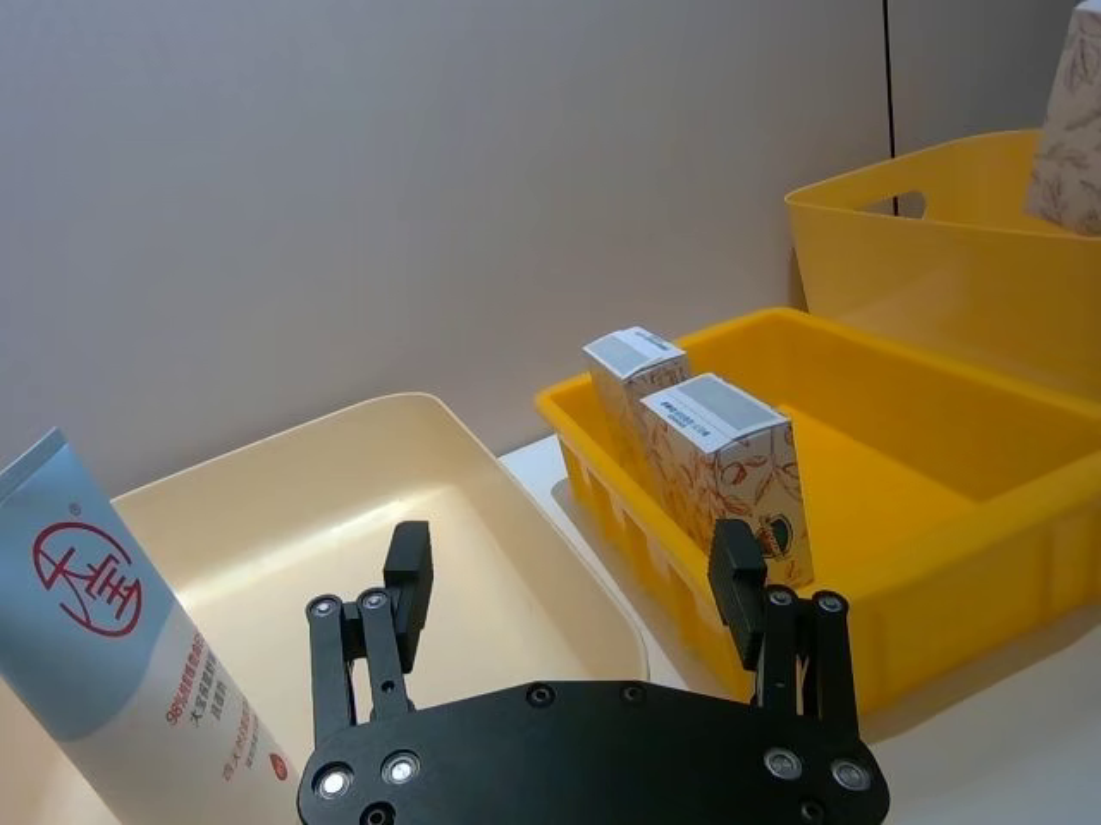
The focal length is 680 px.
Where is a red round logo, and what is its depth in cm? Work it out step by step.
Pixel: (81, 566)
Opposite edges: (44, 529), (136, 622)
Span in the image = √((136 − 44)² + (622 − 529)²) = 131 px
Real span ≈ 3.8 cm
Depth = focal length × real span ÷ span in the image = 680 × 3.8 ÷ 131 = 19.7 cm
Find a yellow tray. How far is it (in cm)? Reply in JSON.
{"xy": [953, 473], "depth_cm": 33.3}
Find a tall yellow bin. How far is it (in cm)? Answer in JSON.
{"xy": [976, 282], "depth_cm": 36.1}
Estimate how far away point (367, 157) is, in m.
0.422
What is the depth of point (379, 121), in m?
0.418
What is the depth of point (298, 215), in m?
0.419
